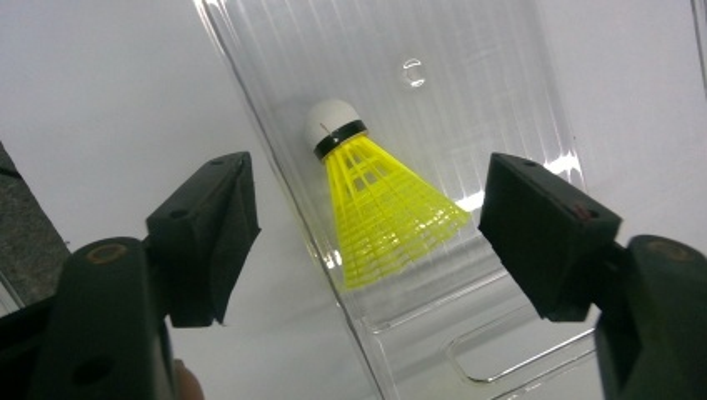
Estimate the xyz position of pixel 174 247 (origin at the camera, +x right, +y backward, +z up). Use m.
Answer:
(-0.038, -0.076, -0.010)

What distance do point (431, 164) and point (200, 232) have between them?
0.15 meters

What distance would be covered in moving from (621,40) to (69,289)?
0.34 metres

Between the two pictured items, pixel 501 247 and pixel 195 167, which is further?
pixel 195 167

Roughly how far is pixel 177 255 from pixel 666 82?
1.159 feet

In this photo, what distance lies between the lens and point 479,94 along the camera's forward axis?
0.22 m

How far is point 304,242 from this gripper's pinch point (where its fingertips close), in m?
0.09

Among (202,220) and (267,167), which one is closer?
(202,220)

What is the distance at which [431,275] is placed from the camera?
203 millimetres

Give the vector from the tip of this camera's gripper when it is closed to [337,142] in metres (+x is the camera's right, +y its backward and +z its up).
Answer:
(-0.013, -0.072, 0.024)

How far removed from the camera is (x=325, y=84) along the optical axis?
7.66 inches

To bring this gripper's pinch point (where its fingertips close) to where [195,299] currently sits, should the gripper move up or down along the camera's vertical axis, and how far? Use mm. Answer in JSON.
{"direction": "down", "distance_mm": 27}

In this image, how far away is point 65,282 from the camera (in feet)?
0.21

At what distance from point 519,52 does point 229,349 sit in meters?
0.25

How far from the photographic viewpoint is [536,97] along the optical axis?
9.28 inches

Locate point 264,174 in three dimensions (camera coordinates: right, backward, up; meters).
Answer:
(-0.045, -0.182, 0.013)

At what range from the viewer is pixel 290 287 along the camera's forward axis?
18.2 centimetres

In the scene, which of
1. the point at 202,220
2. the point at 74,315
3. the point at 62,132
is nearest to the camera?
the point at 74,315

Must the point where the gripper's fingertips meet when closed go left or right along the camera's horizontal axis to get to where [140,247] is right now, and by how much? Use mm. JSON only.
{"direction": "left", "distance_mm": 49}

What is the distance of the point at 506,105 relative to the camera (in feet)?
0.75

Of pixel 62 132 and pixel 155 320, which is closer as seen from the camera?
pixel 155 320

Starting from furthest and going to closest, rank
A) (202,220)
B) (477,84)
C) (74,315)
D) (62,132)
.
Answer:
(477,84), (62,132), (202,220), (74,315)

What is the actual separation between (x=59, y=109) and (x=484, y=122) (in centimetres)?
22.0

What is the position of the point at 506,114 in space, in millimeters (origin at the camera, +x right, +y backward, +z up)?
(96, -228, 54)

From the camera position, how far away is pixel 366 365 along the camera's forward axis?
189mm

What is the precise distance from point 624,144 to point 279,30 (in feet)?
0.81

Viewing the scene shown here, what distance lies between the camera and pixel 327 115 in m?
0.18
